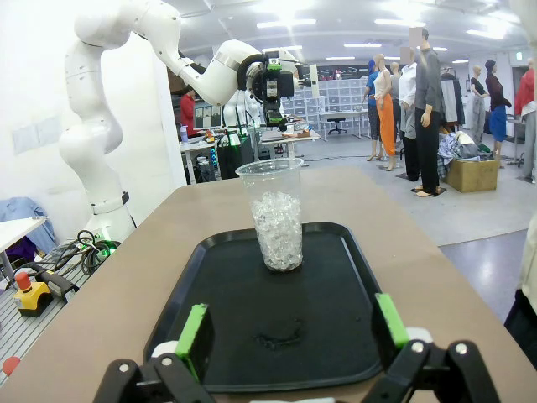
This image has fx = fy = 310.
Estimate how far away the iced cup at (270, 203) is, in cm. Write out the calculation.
Actual size ≈ 14.8 cm
Edge pixels: (270, 159), (270, 269)
Size in pixels = 269 − 159 = 110 px
Depth = focal length × actual size / size in pixels = 310 × 14.8 / 110 = 41.7 cm
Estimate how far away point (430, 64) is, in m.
2.408
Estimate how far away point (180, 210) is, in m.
0.745
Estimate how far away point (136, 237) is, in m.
0.621
